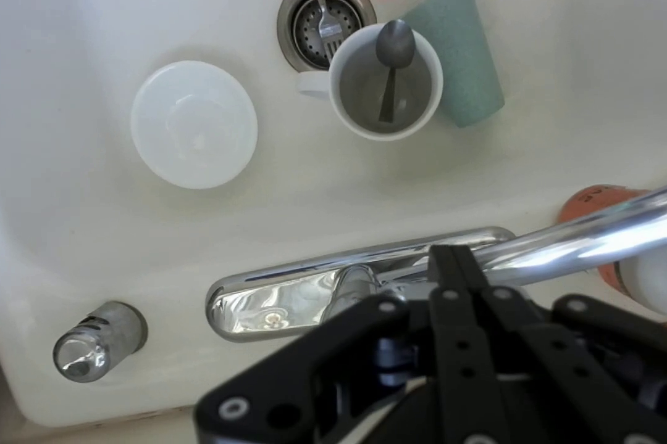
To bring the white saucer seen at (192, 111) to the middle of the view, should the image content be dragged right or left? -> right
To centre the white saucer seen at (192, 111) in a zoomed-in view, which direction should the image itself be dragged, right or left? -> right
